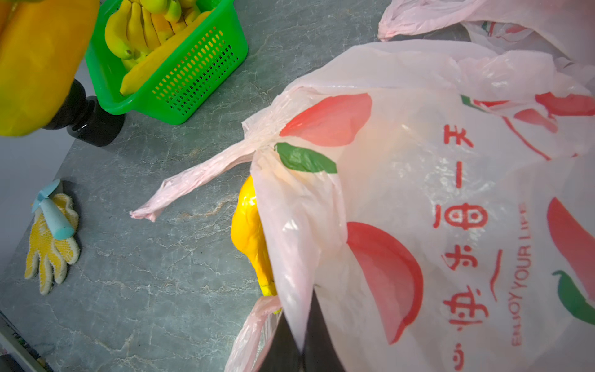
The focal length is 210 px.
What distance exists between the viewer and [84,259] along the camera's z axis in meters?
0.360

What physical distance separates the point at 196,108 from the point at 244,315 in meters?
0.319

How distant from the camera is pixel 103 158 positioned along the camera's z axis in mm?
438

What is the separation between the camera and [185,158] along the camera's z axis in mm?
354

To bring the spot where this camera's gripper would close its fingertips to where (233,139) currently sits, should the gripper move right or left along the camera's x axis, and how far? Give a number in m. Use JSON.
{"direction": "left", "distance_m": 0.105}

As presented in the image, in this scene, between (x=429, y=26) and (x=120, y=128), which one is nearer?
(x=429, y=26)

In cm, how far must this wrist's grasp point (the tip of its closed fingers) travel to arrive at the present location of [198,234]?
24.6

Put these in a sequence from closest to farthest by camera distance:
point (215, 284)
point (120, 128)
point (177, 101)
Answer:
point (215, 284) → point (177, 101) → point (120, 128)

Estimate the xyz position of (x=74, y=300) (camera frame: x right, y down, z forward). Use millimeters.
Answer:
(-364, 181, 337)

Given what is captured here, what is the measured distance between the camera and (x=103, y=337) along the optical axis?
0.968 ft

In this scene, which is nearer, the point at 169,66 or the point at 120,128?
the point at 169,66

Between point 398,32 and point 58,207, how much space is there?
655 mm

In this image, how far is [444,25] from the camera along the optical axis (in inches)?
10.01

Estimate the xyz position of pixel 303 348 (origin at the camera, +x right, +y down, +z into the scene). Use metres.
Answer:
(0.001, 0.049, 0.065)

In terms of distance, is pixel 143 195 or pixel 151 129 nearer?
pixel 143 195

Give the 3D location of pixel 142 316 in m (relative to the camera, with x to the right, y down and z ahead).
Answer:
(-0.214, 0.173, 0.283)

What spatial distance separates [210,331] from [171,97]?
1.019 ft

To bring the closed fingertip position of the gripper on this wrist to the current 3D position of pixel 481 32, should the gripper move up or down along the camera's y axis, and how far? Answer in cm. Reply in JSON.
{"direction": "up", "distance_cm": 21.0}

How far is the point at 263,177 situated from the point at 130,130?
48.7 cm

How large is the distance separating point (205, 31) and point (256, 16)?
17.1 centimetres

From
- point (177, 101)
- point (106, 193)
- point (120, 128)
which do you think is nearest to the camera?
point (177, 101)

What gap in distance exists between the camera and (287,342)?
69 mm

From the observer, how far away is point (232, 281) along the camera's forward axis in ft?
0.838

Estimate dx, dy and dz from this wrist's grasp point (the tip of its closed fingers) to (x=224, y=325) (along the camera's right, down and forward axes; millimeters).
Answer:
(-87, 106, 146)

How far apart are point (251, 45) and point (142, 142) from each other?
27.6 cm

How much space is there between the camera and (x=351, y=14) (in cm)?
32.6

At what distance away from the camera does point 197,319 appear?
10.05 inches
